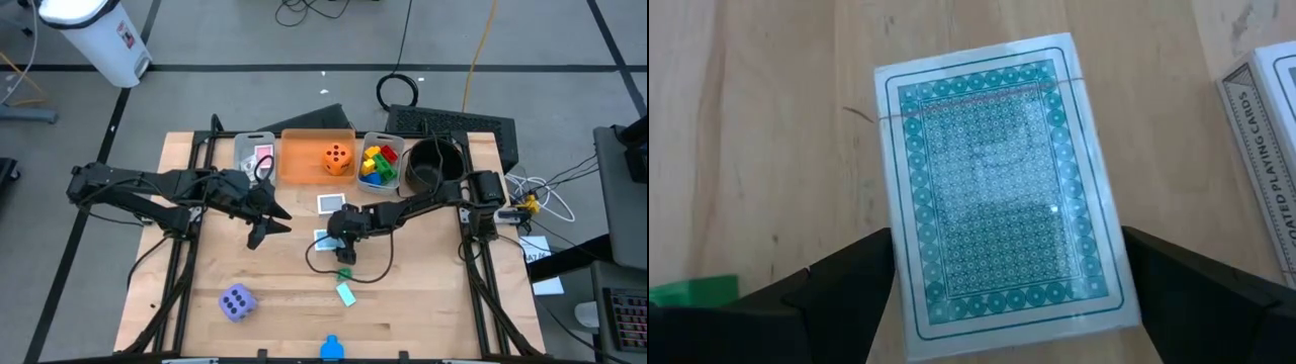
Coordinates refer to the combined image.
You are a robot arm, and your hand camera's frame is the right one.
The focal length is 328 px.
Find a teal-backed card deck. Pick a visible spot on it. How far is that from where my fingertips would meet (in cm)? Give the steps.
Where the fingertips would meet: at (1005, 240), depth ≈ 10.9 cm
Teal-backed card deck: at (1002, 192), depth ≈ 9.6 cm
Forward = object depth - fingertip depth = 9.6 - 10.9 = -1.3 cm
Right of the fingertips ≈ -0.2 cm
Down from the fingertips ≈ -1.6 cm
Distance = sqrt(forward^2 + right^2 + down^2) = sqrt((-1.3)^2 + (-0.2)^2 + (-1.6)^2) = 2.1 cm
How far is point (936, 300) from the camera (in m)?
0.091
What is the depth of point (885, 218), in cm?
11.6
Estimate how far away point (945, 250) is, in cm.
9.4
